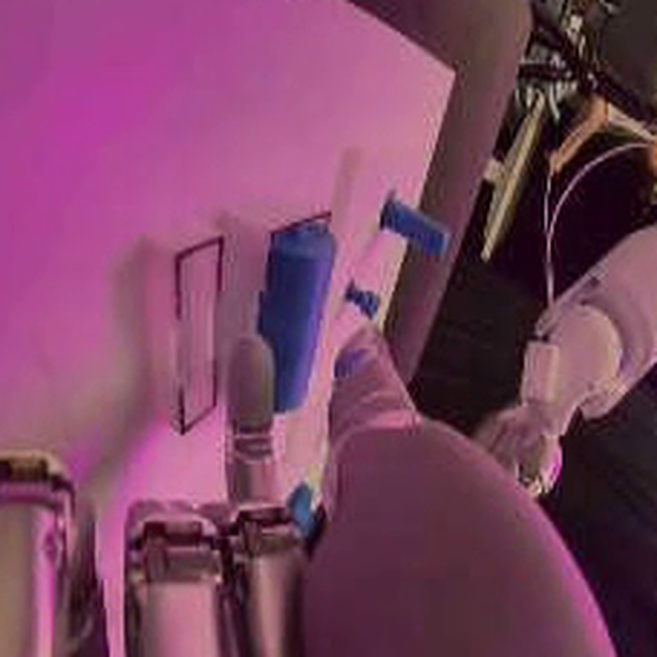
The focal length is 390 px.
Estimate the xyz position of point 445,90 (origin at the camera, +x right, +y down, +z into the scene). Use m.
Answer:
(0.089, -0.153, 0.289)

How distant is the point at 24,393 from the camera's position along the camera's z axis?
0.079 metres

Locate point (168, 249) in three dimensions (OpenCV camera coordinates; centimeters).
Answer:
(-4.7, -2.1, 11.3)

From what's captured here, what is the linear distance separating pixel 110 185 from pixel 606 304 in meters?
0.438

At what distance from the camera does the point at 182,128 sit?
0.102 meters

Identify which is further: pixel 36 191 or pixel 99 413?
pixel 99 413

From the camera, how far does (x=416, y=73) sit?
231 mm

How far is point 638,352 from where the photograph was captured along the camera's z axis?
1.113 feet

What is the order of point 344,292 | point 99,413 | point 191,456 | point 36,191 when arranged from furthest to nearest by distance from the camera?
1. point 344,292
2. point 191,456
3. point 99,413
4. point 36,191

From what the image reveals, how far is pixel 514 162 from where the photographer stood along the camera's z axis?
64.11 inches

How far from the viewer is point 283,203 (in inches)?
6.27

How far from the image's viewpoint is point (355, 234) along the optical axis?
9.14 inches

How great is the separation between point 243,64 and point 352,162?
0.093 metres

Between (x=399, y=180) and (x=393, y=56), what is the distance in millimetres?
78

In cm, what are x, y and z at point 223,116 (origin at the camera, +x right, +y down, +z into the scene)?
(-3.1, -5.3, 11.5)

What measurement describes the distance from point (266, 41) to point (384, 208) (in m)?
0.146

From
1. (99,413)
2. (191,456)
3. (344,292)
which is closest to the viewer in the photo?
(99,413)

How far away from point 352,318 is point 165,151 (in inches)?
7.47

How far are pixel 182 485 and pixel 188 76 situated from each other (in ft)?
0.419

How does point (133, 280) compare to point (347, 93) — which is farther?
point (347, 93)

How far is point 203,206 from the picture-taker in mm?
120

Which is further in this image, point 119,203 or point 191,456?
point 191,456

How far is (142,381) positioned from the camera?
0.389 ft
